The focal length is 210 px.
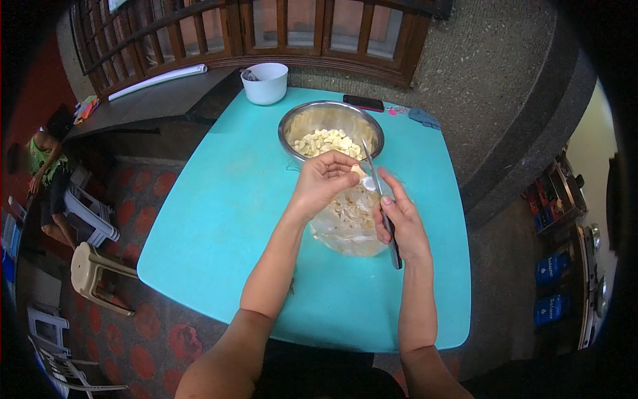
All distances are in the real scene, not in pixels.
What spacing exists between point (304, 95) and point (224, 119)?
1.079 feet

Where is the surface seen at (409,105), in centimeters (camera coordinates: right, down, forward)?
(43.5, -44.5, 76.1)

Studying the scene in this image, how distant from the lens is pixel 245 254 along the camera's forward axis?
0.436m

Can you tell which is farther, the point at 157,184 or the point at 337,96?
the point at 157,184

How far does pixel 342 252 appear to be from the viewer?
1.329 feet

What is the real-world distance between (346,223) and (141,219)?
1.684m

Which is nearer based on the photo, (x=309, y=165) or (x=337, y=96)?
(x=309, y=165)

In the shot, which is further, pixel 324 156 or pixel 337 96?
pixel 337 96

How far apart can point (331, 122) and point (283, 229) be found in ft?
1.082

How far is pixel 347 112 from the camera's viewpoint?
0.475 meters

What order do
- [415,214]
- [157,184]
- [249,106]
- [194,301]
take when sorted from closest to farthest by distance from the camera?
[415,214]
[194,301]
[249,106]
[157,184]

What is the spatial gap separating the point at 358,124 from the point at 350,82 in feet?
1.280

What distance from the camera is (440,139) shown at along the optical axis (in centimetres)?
66.4

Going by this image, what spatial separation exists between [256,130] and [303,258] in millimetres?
453

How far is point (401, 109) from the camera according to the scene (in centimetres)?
73.0

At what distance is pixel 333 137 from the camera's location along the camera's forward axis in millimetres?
609

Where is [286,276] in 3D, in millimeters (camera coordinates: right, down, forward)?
(-42, 114, 314)

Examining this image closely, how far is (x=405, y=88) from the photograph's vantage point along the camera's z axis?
69.1cm

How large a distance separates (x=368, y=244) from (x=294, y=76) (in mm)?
763

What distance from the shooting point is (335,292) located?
1.321 feet

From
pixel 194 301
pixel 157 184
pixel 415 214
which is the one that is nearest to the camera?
pixel 415 214

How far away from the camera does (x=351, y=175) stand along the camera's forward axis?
0.288m

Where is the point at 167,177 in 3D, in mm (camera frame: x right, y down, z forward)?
(-1254, -242, 1427)
